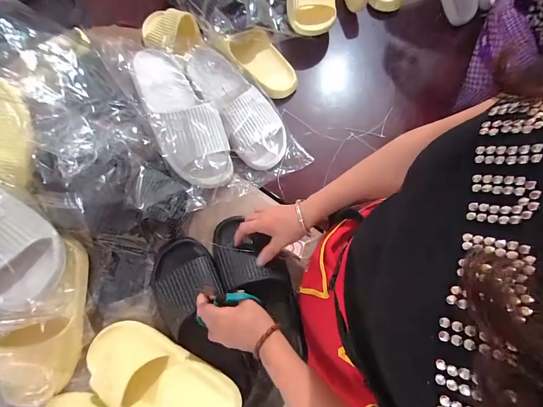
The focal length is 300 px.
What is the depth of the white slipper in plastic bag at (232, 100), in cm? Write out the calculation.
Endpoints: (203, 45), (275, 165)
Real size ≈ 27.3 cm
Apparent size = √((275 - 203)² + (165 - 45)²) = 140 px
Distance = focal length × real size / apparent size = 300 × 27.3 / 140 = 58.5 cm
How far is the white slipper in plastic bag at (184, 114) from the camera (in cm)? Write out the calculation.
Endpoints: (154, 49), (209, 188)
Real size ≈ 26.6 cm
Apparent size = √((209 - 154)² + (188 - 49)²) = 149 px
Distance = focal length × real size / apparent size = 300 × 26.6 / 149 = 53.6 cm
